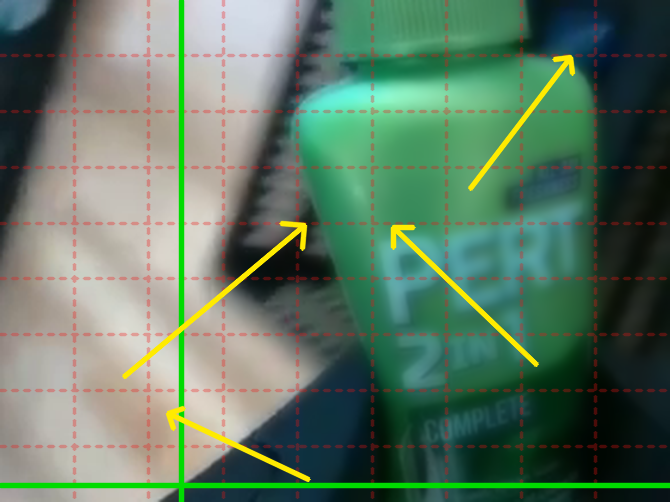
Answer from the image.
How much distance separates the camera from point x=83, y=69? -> 0.450 m.
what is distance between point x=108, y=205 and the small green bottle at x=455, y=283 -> 0.362 m.
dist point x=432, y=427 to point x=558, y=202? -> 0.030 m.
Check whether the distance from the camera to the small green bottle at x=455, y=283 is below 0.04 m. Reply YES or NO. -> NO.
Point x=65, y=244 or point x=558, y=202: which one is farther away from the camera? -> Point x=65, y=244.
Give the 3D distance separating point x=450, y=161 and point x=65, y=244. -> 0.399 m.
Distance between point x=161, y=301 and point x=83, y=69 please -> 0.159 m.
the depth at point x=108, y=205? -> 0.417 m.
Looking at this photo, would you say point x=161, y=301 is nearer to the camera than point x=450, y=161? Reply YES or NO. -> NO.
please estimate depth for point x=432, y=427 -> 0.086 m.
